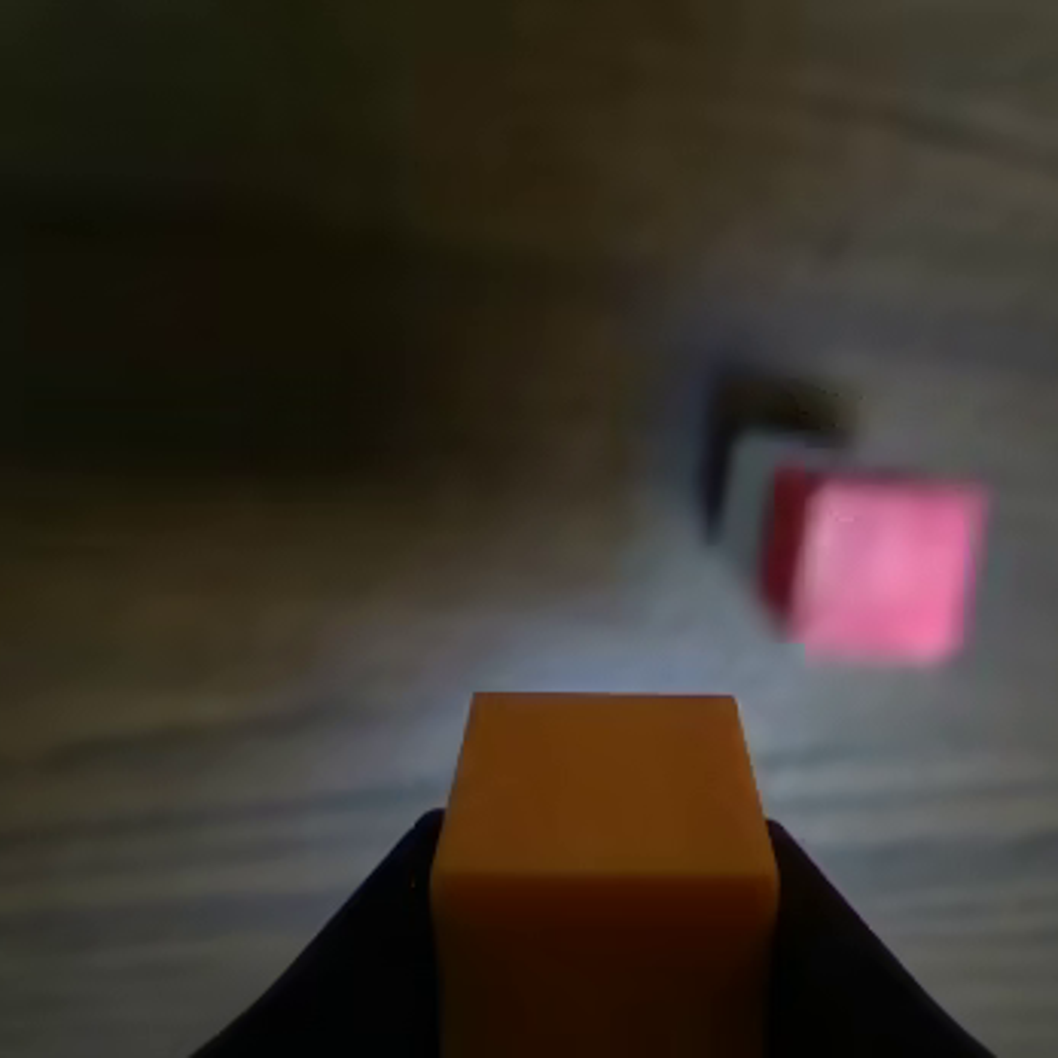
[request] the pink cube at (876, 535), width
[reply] I'd say 3.2 cm.
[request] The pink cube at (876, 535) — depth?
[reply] Roughly 15.1 cm.
